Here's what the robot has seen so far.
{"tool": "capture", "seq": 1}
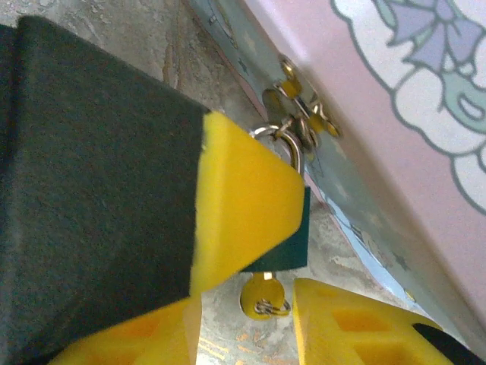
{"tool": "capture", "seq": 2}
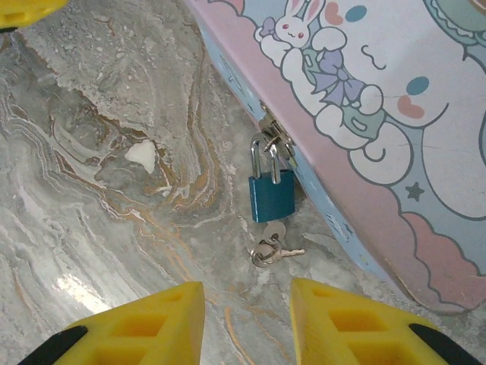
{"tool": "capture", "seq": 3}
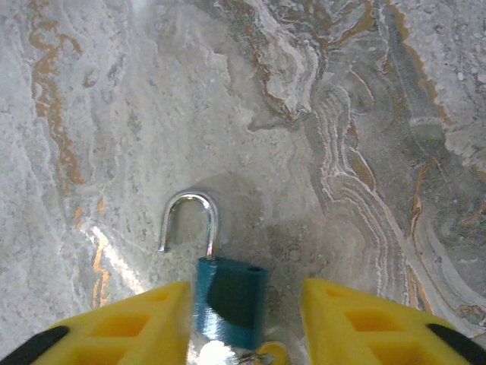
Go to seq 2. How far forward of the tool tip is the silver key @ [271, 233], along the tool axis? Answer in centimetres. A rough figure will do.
About 7 centimetres
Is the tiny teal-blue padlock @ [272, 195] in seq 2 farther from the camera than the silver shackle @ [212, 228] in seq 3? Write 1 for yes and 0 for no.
1
